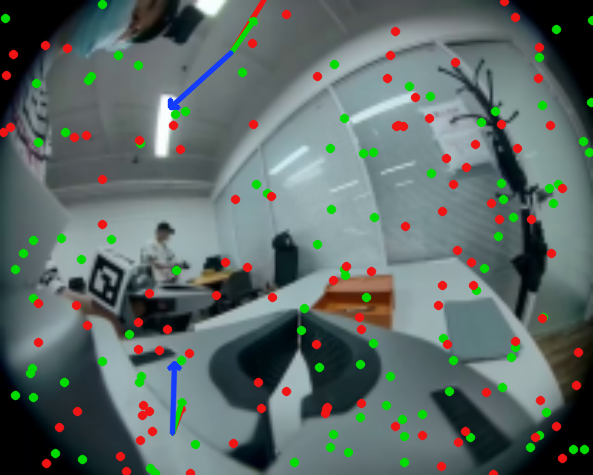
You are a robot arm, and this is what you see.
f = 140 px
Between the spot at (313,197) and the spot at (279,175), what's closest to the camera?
The spot at (313,197)
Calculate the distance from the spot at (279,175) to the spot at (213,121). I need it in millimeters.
2308 mm
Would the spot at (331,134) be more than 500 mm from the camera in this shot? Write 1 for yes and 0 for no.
1
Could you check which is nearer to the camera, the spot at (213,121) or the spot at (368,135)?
The spot at (368,135)
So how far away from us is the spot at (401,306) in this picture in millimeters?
375 mm
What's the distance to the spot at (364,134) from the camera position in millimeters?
837 mm
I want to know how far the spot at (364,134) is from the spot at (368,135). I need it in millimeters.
35 mm
